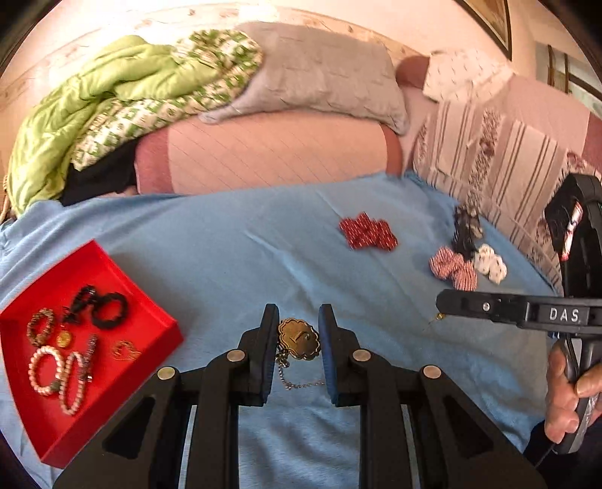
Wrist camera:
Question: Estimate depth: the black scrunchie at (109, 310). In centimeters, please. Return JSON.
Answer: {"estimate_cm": 20.6}

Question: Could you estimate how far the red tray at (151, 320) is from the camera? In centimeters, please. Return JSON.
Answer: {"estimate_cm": 21.4}

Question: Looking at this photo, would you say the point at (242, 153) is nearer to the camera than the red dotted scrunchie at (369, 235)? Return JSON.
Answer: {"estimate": false}

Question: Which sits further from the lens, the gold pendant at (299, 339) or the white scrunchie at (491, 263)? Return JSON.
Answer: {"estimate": "white scrunchie"}

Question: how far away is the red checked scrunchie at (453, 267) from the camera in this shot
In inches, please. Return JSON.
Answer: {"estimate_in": 12.0}

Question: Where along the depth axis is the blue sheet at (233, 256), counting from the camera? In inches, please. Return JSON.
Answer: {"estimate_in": 12.7}

